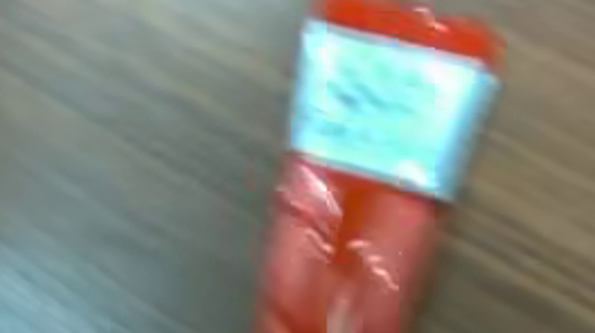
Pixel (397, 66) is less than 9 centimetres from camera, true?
no
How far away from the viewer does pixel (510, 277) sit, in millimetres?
~141 millimetres
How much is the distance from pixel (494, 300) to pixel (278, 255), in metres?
~0.043 metres
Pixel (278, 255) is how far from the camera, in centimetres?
~15.0 centimetres
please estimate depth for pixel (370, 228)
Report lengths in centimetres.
~14.5 centimetres
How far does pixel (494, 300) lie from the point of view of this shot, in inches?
~5.6 inches
